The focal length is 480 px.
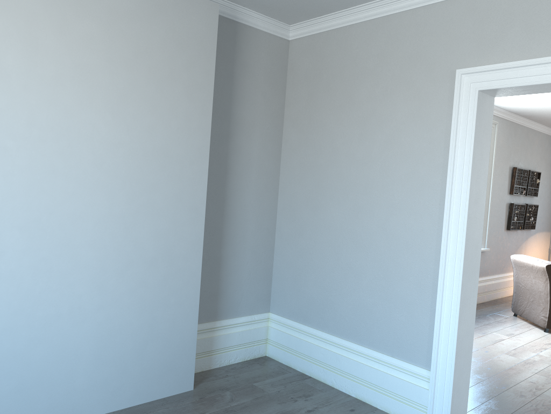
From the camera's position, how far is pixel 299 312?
3815mm

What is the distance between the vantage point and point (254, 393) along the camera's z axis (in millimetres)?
3280

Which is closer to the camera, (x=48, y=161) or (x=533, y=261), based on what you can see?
(x=48, y=161)

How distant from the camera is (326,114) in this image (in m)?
3.66

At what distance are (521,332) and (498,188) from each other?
2370 millimetres

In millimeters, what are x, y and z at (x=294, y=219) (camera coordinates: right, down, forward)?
(156, 128, 3888)

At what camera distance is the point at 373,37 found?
3.36m

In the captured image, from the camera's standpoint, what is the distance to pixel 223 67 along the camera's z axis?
3.57 meters

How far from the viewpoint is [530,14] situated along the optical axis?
2.59m

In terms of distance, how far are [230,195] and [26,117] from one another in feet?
5.26

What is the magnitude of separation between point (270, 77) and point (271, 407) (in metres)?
2.47

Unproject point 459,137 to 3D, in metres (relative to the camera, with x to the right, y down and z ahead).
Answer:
(1.10, -0.39, 2.85)

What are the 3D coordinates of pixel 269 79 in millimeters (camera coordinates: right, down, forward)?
(-50, -1009, 3879)

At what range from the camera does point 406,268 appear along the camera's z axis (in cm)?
311

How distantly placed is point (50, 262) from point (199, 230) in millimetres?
952

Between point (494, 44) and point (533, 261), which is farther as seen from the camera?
point (533, 261)

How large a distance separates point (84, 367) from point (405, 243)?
6.89ft

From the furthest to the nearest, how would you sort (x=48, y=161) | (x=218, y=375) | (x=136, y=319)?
1. (x=218, y=375)
2. (x=136, y=319)
3. (x=48, y=161)

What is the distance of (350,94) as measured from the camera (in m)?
3.50

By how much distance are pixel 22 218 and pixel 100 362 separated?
96 cm

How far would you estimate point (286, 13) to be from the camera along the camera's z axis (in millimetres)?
3627

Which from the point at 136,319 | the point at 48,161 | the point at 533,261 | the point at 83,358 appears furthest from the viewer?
the point at 533,261

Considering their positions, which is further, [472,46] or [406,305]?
[406,305]
